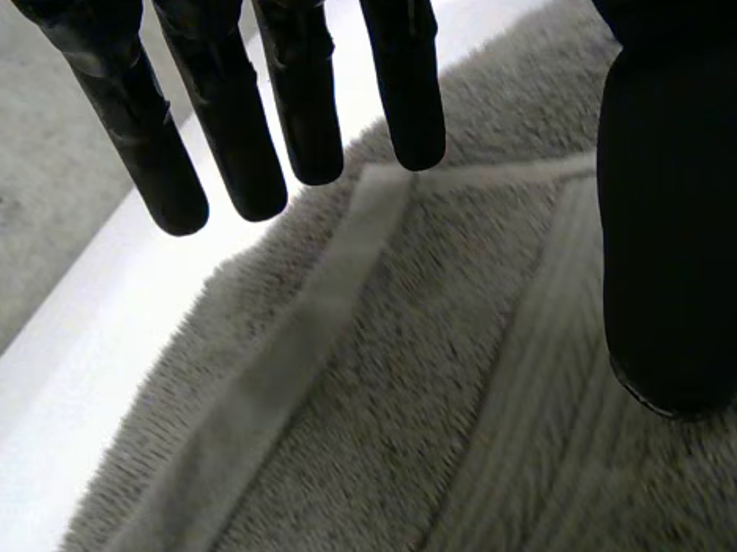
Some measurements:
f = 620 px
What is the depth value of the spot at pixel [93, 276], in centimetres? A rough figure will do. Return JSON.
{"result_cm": 49}
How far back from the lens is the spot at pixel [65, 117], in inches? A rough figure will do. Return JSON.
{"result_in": 24}
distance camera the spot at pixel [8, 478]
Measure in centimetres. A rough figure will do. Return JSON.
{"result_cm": 31}
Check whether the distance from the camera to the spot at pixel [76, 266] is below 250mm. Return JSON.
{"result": false}
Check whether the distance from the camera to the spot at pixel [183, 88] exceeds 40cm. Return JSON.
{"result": true}
